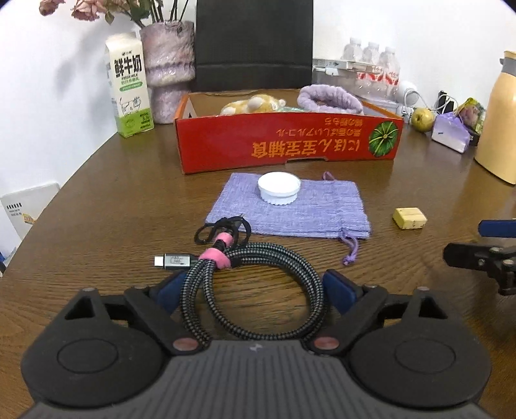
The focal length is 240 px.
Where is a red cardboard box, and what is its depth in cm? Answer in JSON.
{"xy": [212, 141], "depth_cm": 26.9}
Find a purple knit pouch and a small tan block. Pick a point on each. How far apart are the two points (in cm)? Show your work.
Purple knit pouch: at (326, 208), depth: about 22.2 cm
Small tan block: at (409, 219), depth: about 20.0 cm
Offset across the image: about 8.2 cm
Depth offset = 22.2 - 20.0 = 2.2 cm
Straight-line distance = sqrt(offset across the image^2 + depth offset^2) = sqrt(8.2^2 + 2.2^2) = 8.5 cm
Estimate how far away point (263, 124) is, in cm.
26.7
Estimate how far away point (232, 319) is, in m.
0.141
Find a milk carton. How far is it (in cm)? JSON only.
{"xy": [124, 51], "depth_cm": 34.4}
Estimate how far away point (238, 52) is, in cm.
43.0
